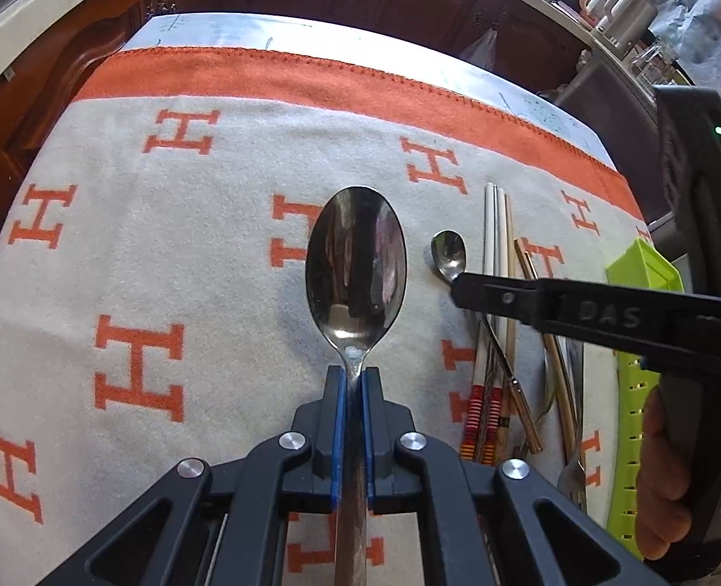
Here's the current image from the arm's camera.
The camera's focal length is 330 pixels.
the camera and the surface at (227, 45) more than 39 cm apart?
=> no
